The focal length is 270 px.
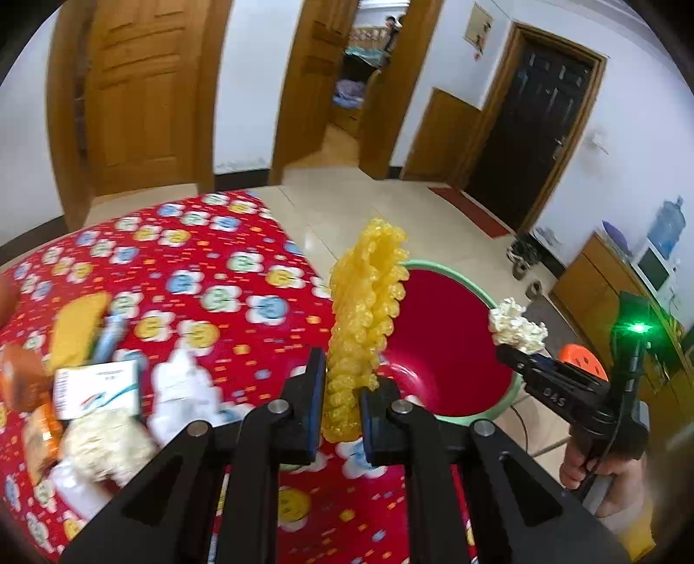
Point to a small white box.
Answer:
(99, 385)

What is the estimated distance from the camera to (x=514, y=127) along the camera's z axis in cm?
176.4

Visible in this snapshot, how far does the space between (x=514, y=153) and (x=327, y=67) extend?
1.796 metres

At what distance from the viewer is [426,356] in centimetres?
50.0

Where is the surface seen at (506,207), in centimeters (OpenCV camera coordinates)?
(154.3, -75.7, 211.1)

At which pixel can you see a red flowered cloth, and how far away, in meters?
(195, 269), 0.262 meters

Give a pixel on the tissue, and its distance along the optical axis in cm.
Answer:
(515,326), 21.5 cm

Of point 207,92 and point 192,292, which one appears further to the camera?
point 207,92

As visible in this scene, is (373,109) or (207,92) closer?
(207,92)

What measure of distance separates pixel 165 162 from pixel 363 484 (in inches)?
70.38

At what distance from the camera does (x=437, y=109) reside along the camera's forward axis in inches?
66.59

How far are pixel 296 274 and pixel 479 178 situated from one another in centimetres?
267.6

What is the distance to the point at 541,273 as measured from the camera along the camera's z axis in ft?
5.516

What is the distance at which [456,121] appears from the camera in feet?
6.121

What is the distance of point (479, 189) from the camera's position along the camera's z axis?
2.326 m

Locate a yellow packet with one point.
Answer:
[76,329]

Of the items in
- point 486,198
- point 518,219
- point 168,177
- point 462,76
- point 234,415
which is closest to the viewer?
point 234,415

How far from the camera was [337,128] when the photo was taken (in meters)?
3.070

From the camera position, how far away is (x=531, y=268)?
167.8 cm

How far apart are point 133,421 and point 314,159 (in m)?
2.271

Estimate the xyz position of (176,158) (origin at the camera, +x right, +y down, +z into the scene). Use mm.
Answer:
(-1017, -782, 1247)
